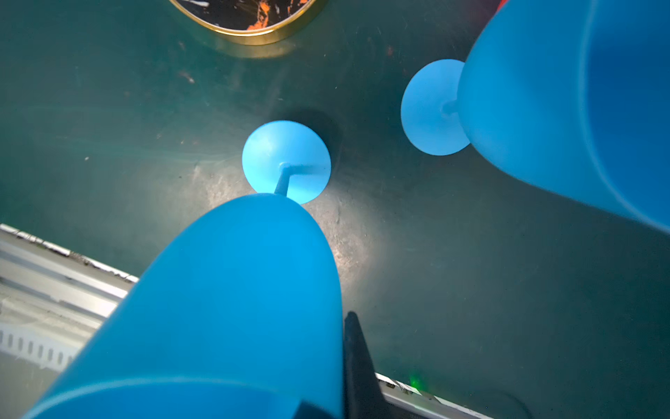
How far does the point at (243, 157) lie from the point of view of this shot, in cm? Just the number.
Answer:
19.5
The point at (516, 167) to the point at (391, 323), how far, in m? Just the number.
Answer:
0.221
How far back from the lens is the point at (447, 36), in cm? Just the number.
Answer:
19.7
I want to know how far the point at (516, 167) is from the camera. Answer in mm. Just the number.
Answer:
88
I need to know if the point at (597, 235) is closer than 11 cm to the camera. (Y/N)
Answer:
N
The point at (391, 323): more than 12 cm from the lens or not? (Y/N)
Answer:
Y
